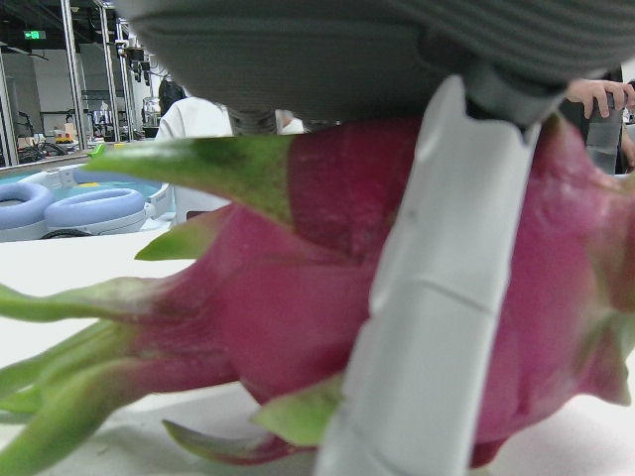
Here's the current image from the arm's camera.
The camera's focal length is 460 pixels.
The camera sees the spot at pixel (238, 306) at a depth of 0.117 metres.
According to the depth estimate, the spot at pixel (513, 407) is 0.106 metres from the camera.
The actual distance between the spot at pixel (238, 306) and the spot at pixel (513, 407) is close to 0.070 metres.
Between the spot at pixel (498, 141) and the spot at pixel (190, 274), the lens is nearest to the spot at pixel (498, 141).
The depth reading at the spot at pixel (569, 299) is 0.102 metres.
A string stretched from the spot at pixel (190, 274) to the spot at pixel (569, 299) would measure 0.096 metres.
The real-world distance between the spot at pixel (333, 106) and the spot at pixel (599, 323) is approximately 0.079 metres.
